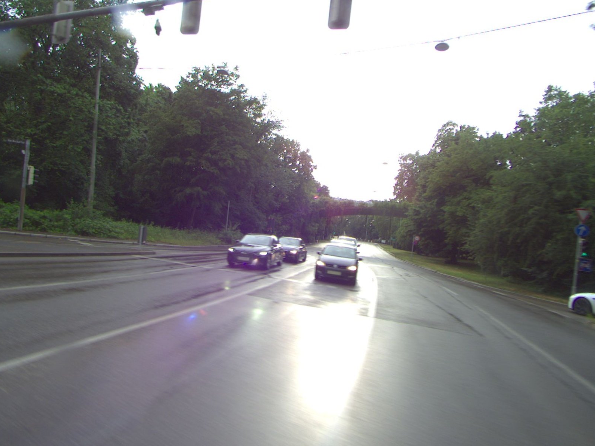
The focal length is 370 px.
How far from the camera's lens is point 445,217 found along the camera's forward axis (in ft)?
143

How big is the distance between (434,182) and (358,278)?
29617 millimetres

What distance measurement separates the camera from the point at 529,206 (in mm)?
22960

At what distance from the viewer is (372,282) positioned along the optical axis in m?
16.1

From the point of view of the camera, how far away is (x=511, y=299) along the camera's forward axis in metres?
17.2

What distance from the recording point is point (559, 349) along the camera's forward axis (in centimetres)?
768

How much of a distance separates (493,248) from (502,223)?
254 cm

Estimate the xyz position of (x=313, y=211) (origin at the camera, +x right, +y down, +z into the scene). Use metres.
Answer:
(2.96, -2.10, 68.60)

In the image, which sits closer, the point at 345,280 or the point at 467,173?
the point at 345,280

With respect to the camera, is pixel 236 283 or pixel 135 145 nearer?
pixel 236 283

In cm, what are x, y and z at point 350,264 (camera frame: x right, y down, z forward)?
(197, 151, 1392)

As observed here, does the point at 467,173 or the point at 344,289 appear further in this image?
the point at 467,173

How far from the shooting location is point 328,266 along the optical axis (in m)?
13.9

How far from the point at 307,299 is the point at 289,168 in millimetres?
53849

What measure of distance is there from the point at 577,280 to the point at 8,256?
25.8 m

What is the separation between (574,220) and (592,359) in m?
18.9

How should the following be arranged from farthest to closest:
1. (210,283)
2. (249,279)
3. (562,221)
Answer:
(562,221) → (249,279) → (210,283)

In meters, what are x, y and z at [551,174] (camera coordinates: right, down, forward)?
(13.80, -2.52, 20.93)

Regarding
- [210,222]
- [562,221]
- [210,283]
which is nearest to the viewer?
[210,283]

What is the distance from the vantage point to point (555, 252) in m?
20.7

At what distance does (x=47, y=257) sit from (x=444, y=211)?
45588 millimetres

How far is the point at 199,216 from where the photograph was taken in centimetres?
3905

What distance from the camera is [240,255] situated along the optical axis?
48.6 ft
